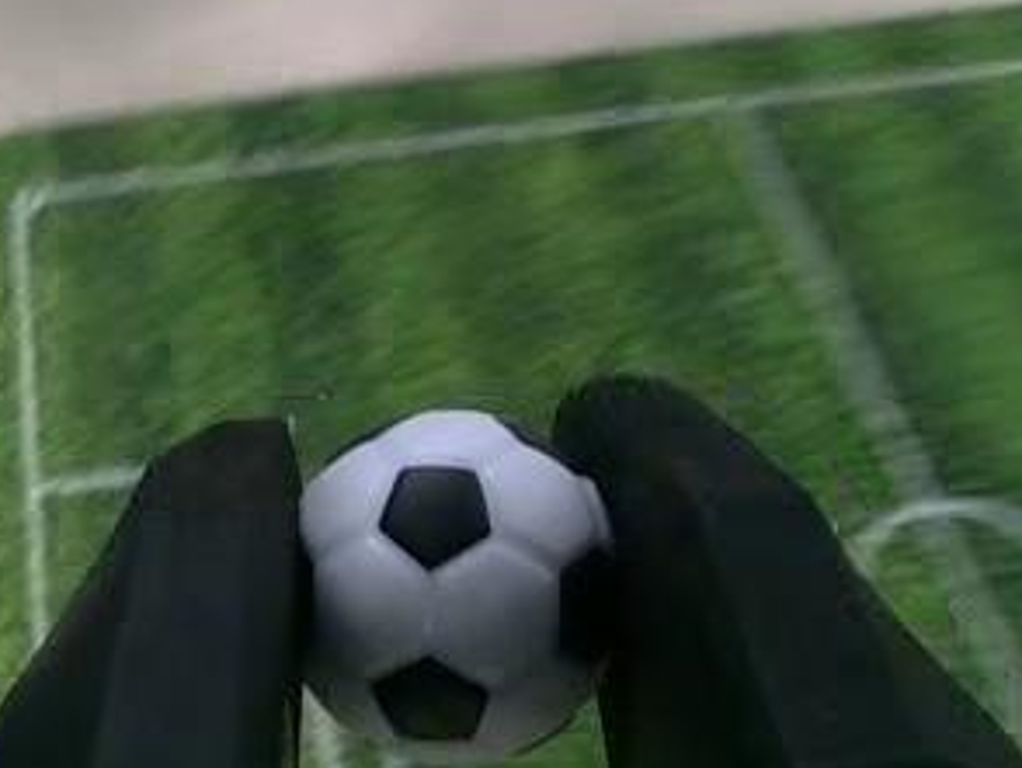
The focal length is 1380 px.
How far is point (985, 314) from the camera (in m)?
0.166
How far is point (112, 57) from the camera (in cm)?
20.0
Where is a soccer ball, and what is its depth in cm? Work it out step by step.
Location: (457, 543)
Edge pixels: (457, 411), (457, 762)
Size in the image = 762 - 411 = 351 px
Real size ≈ 2.1 cm
Depth = focal length · real size / size in the image = 1380 · 2.1 / 351 = 8.3 cm
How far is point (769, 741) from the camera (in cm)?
6.1
